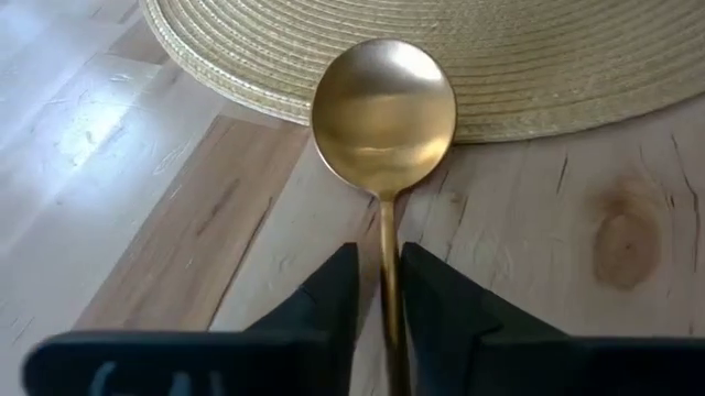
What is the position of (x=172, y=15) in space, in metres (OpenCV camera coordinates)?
(-0.091, -0.093, 0.177)

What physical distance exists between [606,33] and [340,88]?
117 mm

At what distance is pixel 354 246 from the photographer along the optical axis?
0.102 m

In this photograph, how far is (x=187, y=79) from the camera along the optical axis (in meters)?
0.157

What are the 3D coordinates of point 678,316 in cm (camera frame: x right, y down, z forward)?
(8.8, 3.1, 9.6)

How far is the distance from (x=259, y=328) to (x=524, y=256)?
83mm

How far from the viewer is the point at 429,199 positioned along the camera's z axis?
11.6cm

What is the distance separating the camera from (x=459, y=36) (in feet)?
0.499

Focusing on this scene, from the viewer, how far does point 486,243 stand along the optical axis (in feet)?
0.362

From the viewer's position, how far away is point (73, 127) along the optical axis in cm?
15.0

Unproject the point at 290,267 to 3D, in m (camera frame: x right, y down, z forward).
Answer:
(-0.020, 0.021, 0.112)

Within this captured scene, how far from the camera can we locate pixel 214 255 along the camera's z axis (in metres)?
0.117

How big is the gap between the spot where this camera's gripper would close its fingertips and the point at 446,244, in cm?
1.9

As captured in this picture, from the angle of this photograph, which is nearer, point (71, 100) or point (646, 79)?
point (646, 79)

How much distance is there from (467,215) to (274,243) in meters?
0.063

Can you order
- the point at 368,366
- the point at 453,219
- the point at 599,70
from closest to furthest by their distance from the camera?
the point at 368,366 < the point at 453,219 < the point at 599,70

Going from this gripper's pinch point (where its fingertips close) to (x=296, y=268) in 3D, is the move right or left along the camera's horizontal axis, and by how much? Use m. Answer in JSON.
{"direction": "left", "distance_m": 0.028}

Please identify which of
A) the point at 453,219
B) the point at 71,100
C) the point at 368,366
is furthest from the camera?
the point at 71,100

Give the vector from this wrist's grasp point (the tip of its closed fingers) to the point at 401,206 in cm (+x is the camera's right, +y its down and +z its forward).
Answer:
(0.5, -1.7, 0.5)

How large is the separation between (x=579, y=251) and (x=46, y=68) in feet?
0.780

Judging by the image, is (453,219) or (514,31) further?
(514,31)

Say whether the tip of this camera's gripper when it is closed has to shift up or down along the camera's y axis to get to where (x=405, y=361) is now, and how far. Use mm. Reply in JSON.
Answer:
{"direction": "down", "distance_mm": 23}

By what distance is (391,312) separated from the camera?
0.096 metres

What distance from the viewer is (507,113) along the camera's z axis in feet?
0.430

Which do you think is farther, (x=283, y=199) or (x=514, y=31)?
(x=514, y=31)

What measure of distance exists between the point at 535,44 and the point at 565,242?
87mm

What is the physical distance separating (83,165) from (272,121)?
0.077 meters
